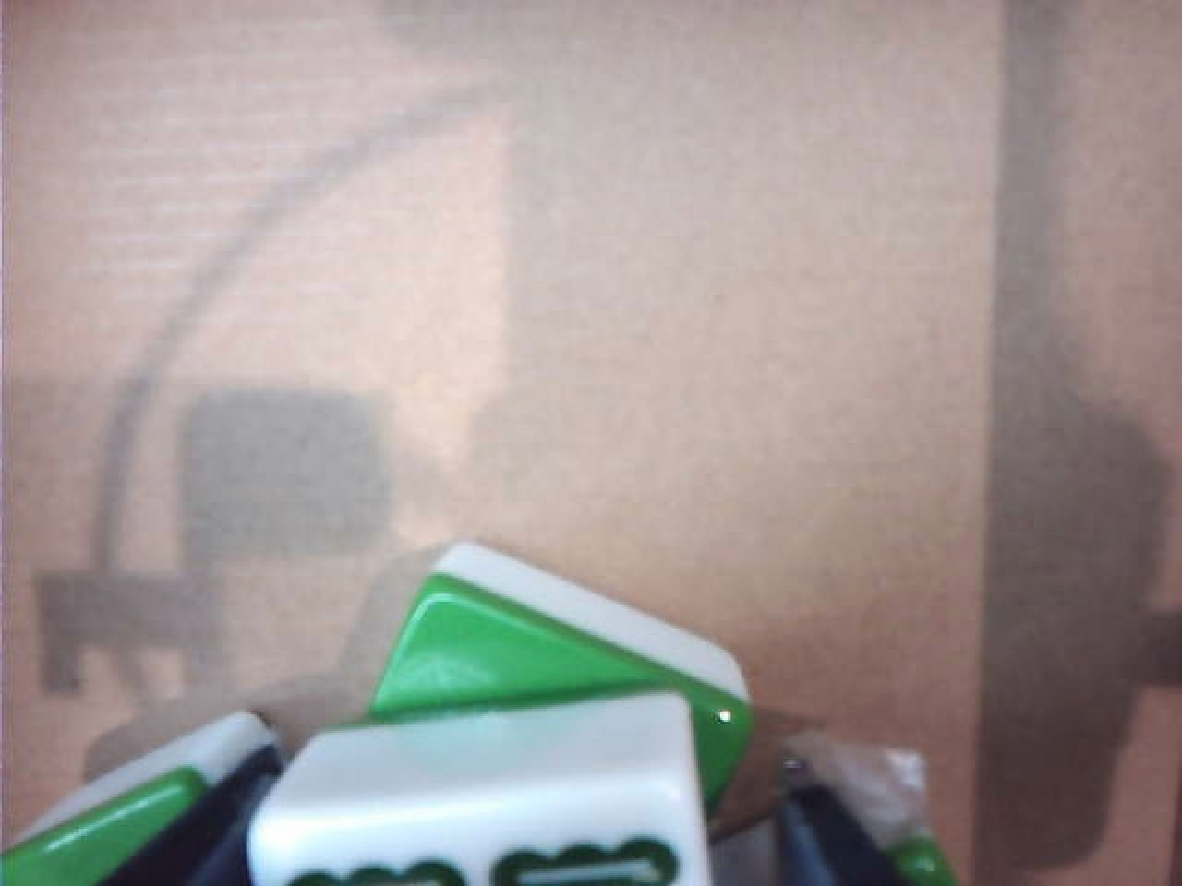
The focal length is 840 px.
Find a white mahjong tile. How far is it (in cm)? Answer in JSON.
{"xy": [484, 796], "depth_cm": 7.8}
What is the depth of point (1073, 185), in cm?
11.0
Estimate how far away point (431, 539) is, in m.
0.120
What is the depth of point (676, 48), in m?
0.109
